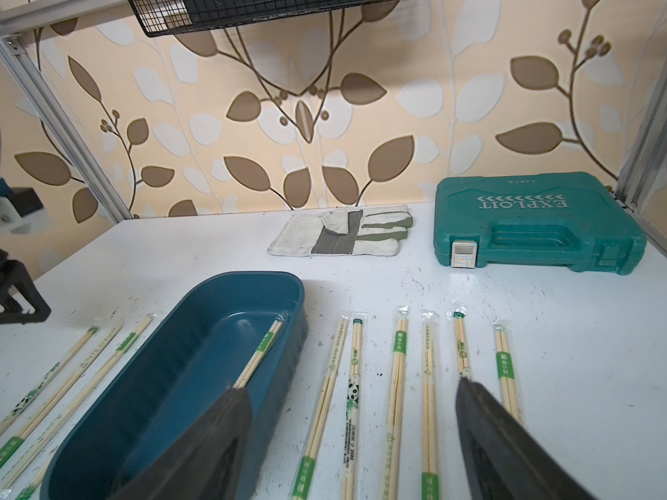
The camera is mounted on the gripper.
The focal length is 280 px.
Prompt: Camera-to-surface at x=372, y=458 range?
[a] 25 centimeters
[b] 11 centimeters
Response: a

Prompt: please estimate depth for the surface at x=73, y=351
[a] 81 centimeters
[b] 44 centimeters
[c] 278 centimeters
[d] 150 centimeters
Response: b

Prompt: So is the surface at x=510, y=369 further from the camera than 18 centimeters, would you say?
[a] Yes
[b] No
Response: a

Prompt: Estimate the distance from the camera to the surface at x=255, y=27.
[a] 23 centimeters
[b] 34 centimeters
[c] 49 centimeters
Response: c

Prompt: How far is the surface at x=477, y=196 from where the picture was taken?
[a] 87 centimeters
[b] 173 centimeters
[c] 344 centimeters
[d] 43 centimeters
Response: d

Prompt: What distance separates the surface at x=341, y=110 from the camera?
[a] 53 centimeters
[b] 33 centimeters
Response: a

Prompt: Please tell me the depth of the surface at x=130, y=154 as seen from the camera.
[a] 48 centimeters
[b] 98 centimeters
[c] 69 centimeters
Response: c

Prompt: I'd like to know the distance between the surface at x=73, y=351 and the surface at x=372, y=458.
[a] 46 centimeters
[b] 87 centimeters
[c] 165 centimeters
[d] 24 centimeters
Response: a

